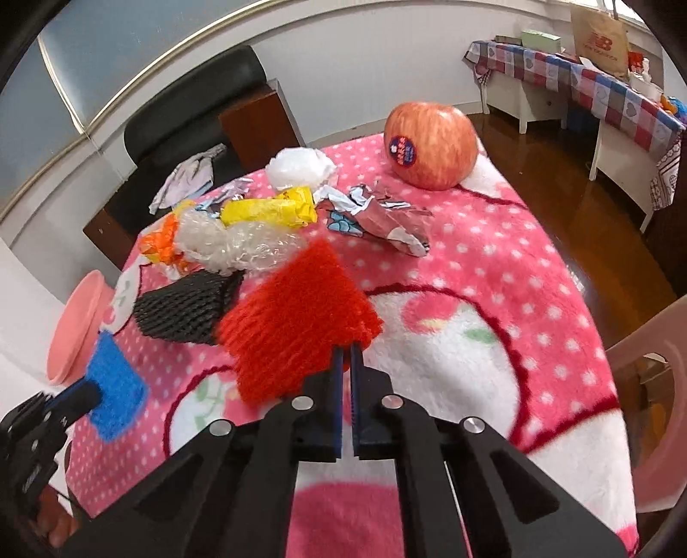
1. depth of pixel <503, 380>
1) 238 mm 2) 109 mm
2) 109 mm
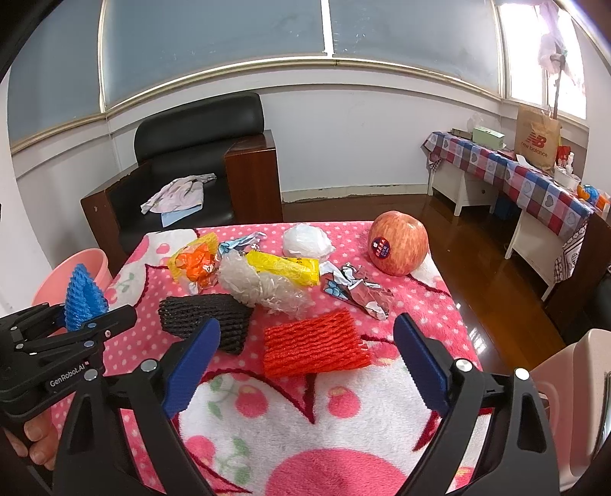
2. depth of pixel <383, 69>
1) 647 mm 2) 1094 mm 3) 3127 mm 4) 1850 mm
2) 1094 mm
